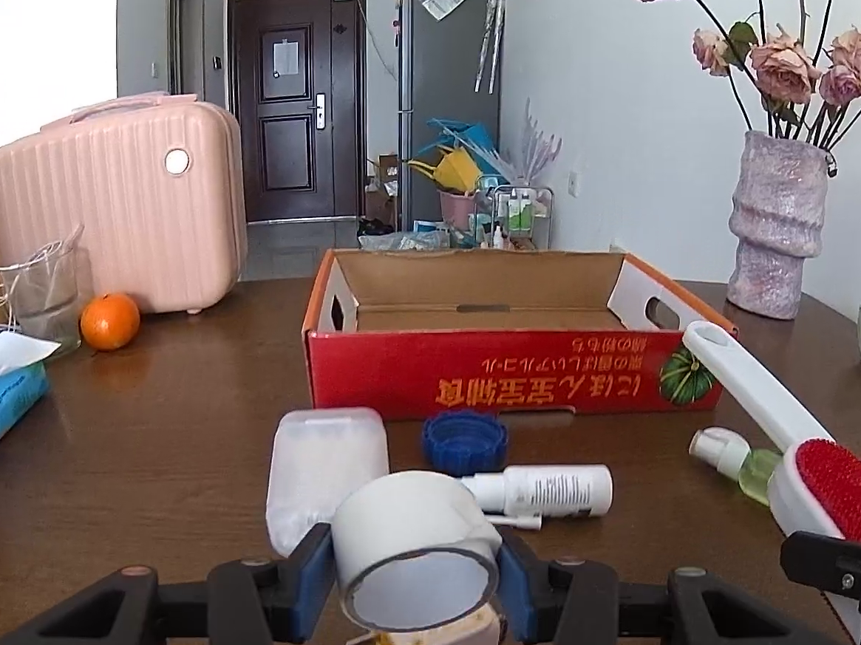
To fit around the white tape roll, the fingers should spread 1.6 inches.
A string stretched from the white bottle cap at (720, 447) to the white tape roll at (416, 547) would measure 11.5 inches.
From the viewpoint of this photo, the white bottle cap at (720, 447) is 13.0 inches away.
Checking the pink case against the white tape roll, the farther from the camera turns out to be the pink case.
